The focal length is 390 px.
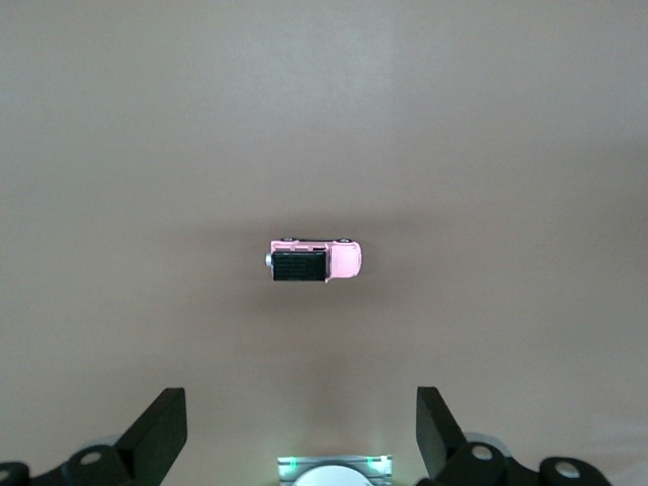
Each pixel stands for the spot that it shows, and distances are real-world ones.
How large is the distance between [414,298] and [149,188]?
416mm

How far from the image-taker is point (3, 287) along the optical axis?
58.0 cm

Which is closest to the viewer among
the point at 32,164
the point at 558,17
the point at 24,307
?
the point at 558,17

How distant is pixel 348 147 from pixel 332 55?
117 mm

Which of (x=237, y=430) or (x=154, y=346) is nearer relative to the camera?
(x=154, y=346)

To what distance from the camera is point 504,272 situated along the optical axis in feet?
1.928

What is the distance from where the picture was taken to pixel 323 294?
59.3 cm

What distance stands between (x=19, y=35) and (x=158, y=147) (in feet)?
0.675

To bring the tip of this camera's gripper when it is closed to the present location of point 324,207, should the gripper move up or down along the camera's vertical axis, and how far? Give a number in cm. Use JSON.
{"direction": "up", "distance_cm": 11.9}

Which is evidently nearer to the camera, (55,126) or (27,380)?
(55,126)

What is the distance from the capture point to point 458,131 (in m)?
0.529

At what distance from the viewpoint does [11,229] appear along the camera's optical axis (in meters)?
0.557

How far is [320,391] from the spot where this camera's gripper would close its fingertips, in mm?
507

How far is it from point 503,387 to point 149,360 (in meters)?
0.577

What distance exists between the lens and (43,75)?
501 mm

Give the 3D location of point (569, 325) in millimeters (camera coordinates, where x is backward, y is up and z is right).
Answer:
(-614, -123, 383)

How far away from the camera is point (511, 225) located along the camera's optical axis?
1.862ft

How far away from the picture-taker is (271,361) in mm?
624

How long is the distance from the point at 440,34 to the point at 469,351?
46.3cm

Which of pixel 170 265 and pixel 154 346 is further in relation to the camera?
pixel 154 346

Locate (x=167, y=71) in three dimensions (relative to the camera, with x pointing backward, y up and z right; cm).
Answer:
(-50.2, 22.7, -20.6)

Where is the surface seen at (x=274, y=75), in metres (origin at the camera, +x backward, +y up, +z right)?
(-0.506, 0.223, -0.068)

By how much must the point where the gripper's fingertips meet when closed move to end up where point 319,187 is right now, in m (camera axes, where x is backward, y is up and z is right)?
(-0.384, 0.145, 0.000)

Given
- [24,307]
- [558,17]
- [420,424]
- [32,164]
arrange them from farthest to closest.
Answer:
[24,307] → [32,164] → [558,17] → [420,424]

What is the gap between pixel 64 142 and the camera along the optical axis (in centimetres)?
52.4

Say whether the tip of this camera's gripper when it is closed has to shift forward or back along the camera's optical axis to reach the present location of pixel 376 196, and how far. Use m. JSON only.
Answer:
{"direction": "forward", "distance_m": 0.389}

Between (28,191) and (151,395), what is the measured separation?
35.8 cm
